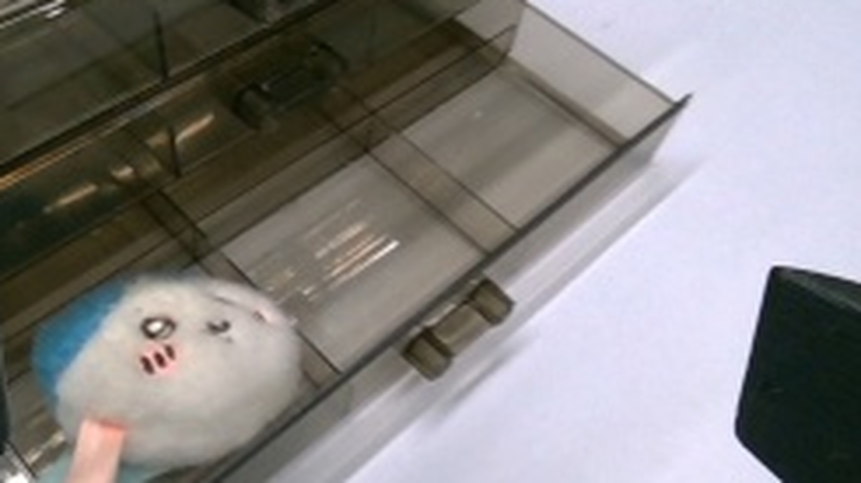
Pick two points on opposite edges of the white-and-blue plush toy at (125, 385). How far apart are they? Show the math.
Actual span ≈ 4.5 cm
Edge pixels: (85, 294), (163, 470)
Span in pixels = sqrt((163 - 85)^2 + (470 - 294)^2) = 193 px
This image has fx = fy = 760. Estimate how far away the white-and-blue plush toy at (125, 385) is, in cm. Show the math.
Distance from the camera = focal length * actual span / span in pixels = 760 * 4.5 / 193 = 17.7 cm
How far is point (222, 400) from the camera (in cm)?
16.6
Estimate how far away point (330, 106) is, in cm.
26.8
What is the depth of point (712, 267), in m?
0.244
